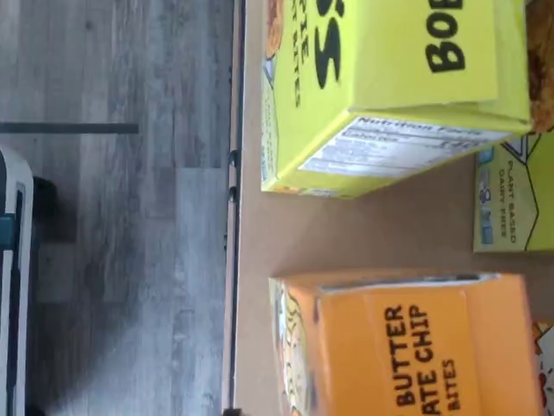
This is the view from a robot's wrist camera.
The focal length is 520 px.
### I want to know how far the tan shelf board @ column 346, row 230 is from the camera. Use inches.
roughly 10.7 in

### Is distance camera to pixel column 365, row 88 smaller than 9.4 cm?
nope

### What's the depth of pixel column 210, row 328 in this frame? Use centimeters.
roughly 96.6 cm

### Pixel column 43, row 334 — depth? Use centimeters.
roughly 93.1 cm

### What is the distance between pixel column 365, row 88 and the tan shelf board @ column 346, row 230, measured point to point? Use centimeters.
roughly 15.5 cm

